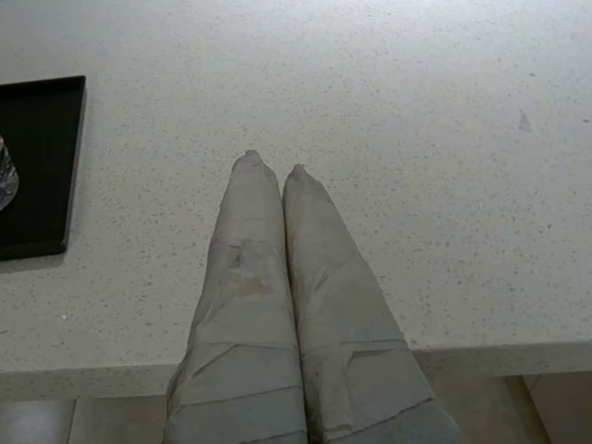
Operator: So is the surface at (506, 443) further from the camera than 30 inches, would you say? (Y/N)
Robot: Y
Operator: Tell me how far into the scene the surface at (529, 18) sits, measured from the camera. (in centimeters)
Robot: Its depth is about 69.7 centimeters.
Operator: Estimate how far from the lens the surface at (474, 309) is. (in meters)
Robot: Around 0.383 meters.
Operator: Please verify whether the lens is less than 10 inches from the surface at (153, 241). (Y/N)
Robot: N
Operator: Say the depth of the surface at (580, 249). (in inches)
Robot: The surface at (580, 249) sits about 16.8 inches away.
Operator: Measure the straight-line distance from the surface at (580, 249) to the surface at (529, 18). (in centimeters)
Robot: Looks like 38.4 centimeters.
